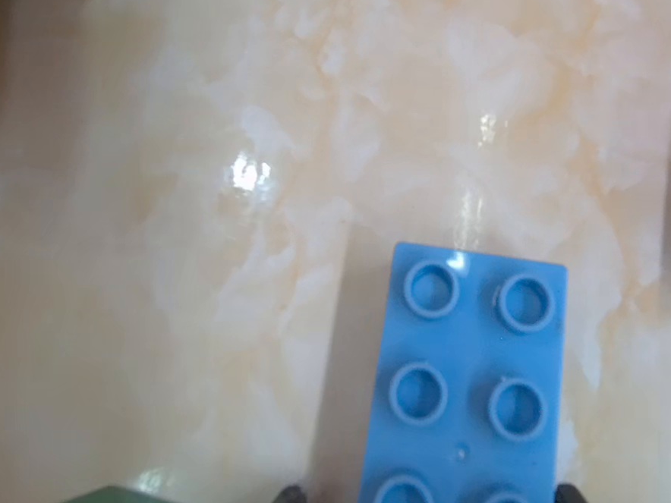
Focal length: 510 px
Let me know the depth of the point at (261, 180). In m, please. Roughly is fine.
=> I'd estimate 0.12 meters.
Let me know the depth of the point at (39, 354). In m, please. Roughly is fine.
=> I'd estimate 0.12 meters.
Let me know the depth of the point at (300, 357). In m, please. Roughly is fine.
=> I'd estimate 0.11 meters.
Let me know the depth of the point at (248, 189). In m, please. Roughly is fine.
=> I'd estimate 0.12 meters.
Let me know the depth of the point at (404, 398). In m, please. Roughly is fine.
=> I'd estimate 0.09 meters.
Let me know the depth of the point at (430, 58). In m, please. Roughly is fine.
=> I'd estimate 0.12 meters.
